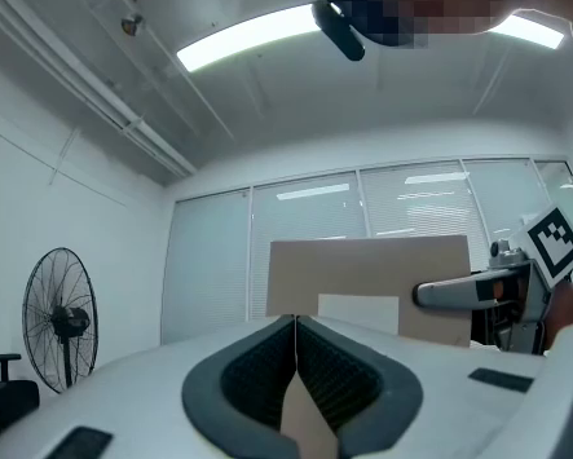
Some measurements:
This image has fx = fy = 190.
Prompt: For this image, determine the depth of pixel (185, 198). (Unit: meters) No need to be exact.
Response: Depth: 2.4 meters.

Prompt: So which is further, pixel (286, 159) or pixel (163, 172)?
Response: Pixel (163, 172), by depth.

Prompt: Pixel (437, 194) or pixel (153, 197), farther from camera?
Response: Pixel (153, 197) is the more distant one.

Prompt: closest to cam between pixel (124, 140) and pixel (180, 133)?
Response: Pixel (124, 140).

